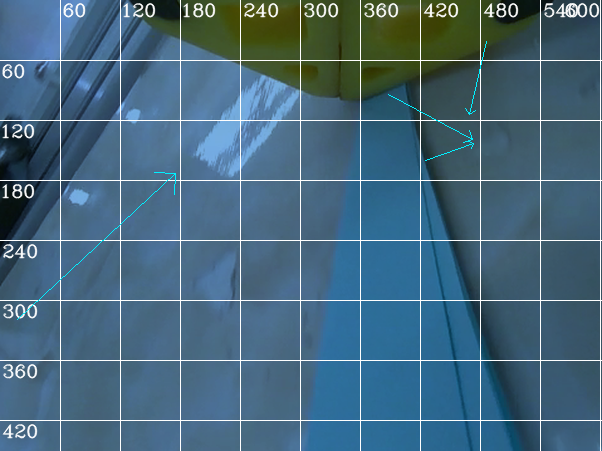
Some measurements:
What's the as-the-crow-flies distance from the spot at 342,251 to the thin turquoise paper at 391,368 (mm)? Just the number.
22
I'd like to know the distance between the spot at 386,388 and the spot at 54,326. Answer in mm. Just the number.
140
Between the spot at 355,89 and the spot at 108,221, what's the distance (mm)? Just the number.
107
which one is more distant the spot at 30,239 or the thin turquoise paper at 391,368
spot at 30,239
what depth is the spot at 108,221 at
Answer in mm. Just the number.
164
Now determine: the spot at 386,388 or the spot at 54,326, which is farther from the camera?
spot at 54,326
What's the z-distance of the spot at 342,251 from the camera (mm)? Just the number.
85
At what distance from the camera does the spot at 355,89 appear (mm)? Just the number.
87
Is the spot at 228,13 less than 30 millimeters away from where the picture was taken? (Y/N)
N.
